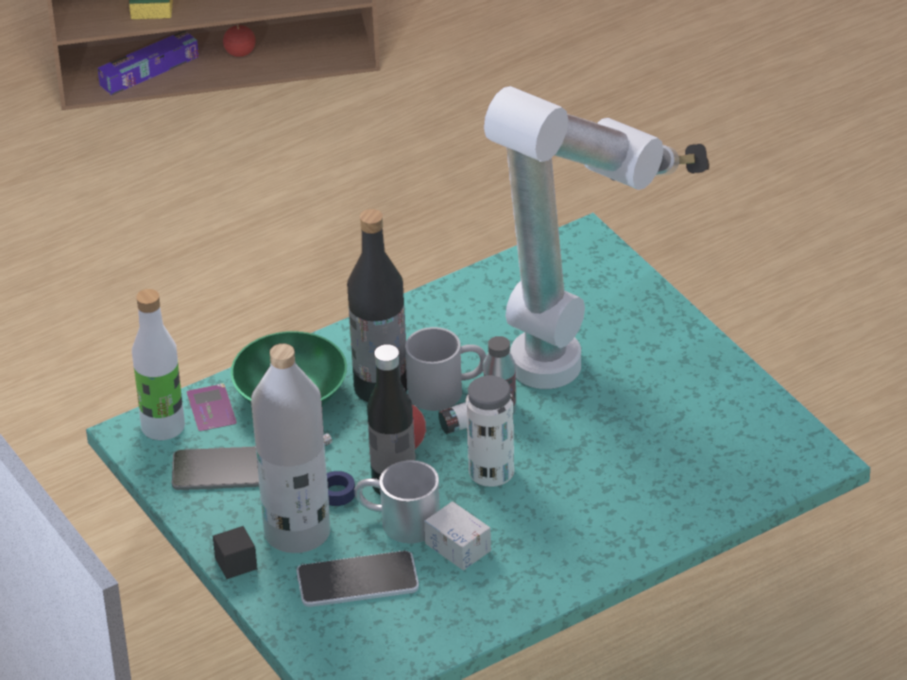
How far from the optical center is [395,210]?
5.713 m

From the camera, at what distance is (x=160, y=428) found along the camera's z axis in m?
4.359

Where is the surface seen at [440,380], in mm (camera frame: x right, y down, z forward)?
(-17, 55, 4367)

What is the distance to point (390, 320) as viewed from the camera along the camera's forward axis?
14.182 ft

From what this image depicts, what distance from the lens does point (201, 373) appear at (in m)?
5.397

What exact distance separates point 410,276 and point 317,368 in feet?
3.729

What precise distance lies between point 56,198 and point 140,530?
88.1 cm

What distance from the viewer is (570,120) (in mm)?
4188

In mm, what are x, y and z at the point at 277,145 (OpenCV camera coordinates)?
(-321, -354, 5865)

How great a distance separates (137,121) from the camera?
19.465 ft

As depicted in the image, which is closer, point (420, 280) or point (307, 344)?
point (307, 344)

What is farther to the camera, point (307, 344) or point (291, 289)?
point (291, 289)

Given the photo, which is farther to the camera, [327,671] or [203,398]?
[203,398]

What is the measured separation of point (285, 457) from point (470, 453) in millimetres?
292

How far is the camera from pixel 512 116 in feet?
13.504

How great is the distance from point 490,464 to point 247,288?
4.578ft

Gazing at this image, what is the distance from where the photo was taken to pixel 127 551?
16.673 ft

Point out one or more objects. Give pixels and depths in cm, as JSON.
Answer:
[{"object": "box", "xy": [457, 535], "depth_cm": 415.5}]
